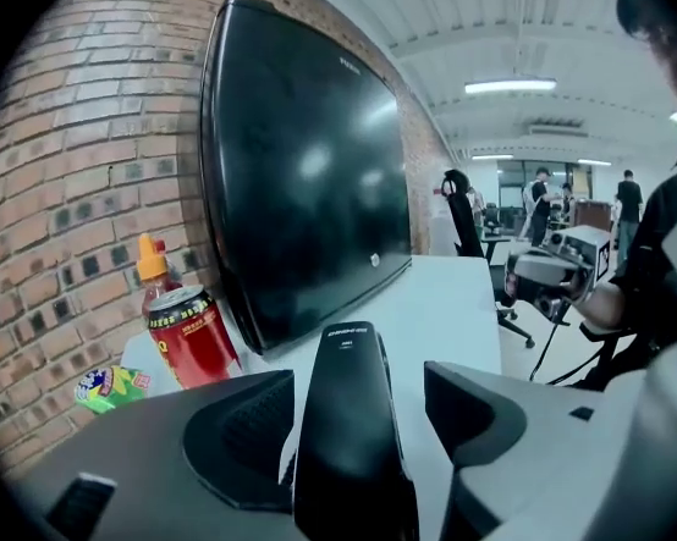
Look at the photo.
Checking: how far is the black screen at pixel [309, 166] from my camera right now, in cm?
20.4
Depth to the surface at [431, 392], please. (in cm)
6.8
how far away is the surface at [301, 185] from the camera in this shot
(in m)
0.199
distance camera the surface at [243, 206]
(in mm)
160
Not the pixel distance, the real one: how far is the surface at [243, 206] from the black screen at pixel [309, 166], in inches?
3.7
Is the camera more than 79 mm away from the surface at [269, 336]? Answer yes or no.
Yes.
